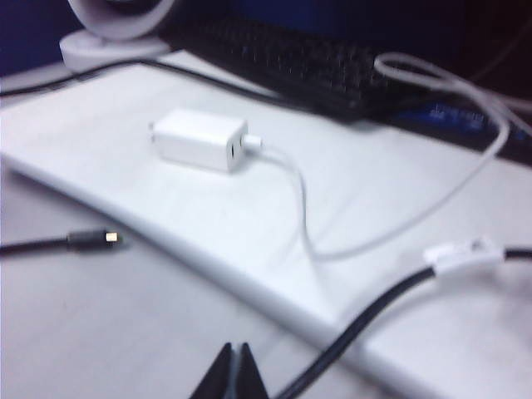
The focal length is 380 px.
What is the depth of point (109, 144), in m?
0.354
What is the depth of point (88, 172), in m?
0.318
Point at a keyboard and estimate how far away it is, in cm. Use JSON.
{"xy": [329, 75], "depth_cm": 41.0}
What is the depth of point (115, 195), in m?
0.293
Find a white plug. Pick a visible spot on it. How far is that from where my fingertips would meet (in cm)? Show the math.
Where the fingertips would meet: pixel (235, 345), depth ~ 9.6 cm
White plug: pixel (191, 137), depth ~ 30.8 cm
Ahead = object depth - fingertip depth = 30.8 - 9.6 = 21.2 cm
Right of the fingertips ~ -5.6 cm
Down from the fingertips ~ -8.7 cm
Distance = sqrt(ahead**2 + right**2 + down**2) = sqrt(21.2**2 + (-5.6)**2 + (-8.7)**2) = 23.6 cm
